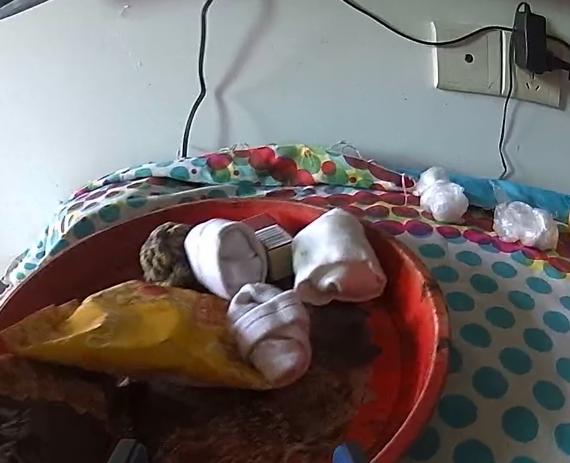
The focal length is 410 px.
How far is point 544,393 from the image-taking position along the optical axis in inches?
8.25

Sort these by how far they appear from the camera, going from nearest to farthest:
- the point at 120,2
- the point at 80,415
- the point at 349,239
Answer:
the point at 80,415
the point at 349,239
the point at 120,2

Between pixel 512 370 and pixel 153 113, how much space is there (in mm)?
511

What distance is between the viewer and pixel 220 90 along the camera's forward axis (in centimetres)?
51.2

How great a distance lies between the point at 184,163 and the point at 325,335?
0.32 m

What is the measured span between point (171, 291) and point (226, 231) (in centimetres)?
5.7

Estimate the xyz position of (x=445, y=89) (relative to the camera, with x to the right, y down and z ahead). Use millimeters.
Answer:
(198, -186, 467)

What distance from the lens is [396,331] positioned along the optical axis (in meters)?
0.27

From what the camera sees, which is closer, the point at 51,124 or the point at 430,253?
the point at 430,253

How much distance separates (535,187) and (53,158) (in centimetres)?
69.5

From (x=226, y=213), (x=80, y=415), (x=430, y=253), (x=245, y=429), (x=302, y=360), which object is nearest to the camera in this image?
(x=80, y=415)

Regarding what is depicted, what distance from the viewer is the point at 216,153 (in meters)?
0.52

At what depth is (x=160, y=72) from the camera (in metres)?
0.51

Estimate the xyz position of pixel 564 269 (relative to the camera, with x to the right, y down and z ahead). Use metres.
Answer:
(0.265, 0.016, 0.326)

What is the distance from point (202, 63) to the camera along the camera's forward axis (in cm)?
49.6

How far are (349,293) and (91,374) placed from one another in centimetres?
17.9

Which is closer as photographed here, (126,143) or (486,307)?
(486,307)

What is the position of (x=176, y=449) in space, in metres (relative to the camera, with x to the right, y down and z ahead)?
(-0.059, 0.118, 0.197)

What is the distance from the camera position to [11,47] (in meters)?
0.49

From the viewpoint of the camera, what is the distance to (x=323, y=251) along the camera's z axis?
0.28 m

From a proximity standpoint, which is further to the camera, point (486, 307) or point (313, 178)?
point (313, 178)

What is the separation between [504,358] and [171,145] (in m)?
0.48

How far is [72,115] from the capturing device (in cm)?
54.6
